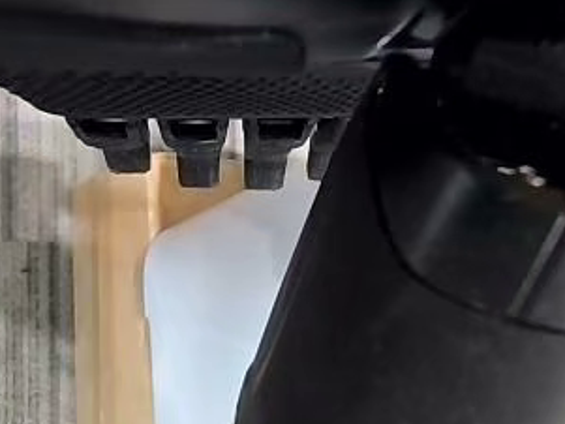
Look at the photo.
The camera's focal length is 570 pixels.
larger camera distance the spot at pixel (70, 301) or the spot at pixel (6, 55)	The spot at pixel (70, 301).
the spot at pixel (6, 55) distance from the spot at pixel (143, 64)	15 millimetres.
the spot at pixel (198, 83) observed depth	84 millimetres.
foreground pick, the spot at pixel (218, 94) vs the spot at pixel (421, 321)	The spot at pixel (421, 321).
